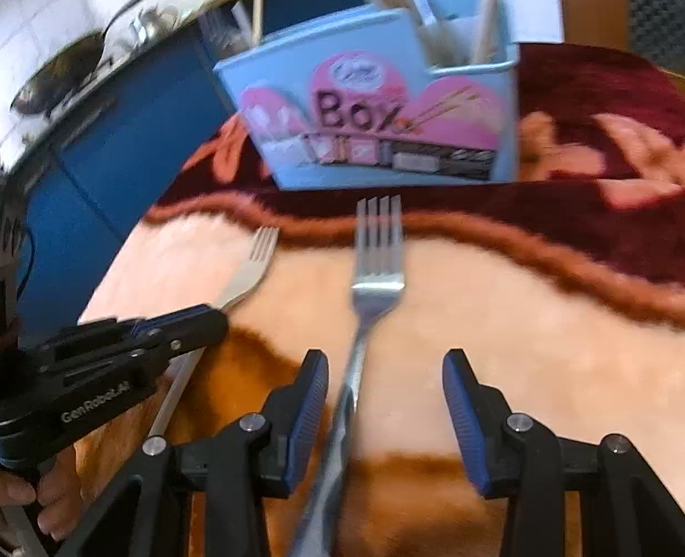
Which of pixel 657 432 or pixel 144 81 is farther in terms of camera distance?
pixel 144 81

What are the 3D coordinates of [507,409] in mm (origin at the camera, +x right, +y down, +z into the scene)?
(45, 37, 83)

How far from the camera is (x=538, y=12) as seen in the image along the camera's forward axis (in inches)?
35.76

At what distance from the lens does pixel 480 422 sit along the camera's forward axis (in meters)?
0.079

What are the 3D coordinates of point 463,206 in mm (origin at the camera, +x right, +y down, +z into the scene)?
(68, -41, 183)

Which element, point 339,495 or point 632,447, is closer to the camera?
point 632,447

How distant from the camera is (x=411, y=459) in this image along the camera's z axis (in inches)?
4.53

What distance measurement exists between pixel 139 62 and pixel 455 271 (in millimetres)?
738

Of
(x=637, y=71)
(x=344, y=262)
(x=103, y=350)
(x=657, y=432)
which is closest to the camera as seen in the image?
(x=657, y=432)

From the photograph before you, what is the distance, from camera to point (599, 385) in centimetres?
10.0

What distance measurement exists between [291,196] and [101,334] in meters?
0.166

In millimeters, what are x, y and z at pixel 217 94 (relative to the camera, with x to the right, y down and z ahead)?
(-296, -411, 661)

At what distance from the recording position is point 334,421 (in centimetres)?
13.3

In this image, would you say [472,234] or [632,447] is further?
[472,234]

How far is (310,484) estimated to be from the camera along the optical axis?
121 millimetres

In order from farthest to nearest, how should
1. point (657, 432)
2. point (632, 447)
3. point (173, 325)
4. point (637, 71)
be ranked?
point (637, 71) > point (173, 325) > point (657, 432) > point (632, 447)

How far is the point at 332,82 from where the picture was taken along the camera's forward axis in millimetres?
171

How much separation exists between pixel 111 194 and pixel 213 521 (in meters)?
0.777

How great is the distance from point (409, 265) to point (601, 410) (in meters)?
0.114

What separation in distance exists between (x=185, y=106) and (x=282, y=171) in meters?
0.563

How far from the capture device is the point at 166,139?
0.639m

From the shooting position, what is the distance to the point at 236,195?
0.943ft

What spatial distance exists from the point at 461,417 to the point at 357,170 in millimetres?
173
